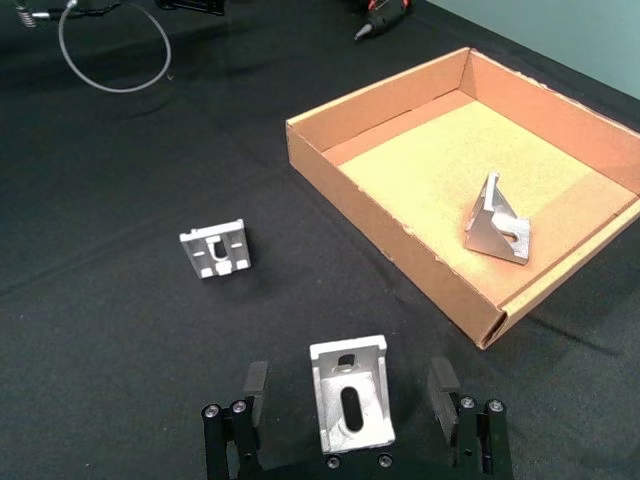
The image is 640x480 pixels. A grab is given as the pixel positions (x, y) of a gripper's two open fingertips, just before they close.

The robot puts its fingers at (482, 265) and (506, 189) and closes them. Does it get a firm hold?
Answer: Yes

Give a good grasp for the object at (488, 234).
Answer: [[486, 265], [502, 189]]

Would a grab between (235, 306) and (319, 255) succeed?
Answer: No

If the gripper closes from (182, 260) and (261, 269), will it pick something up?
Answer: Yes

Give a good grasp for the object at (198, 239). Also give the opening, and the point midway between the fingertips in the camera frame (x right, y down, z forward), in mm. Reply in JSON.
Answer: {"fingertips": [[189, 306], [249, 223]], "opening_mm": 69, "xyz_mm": [-61, 13, 246]}

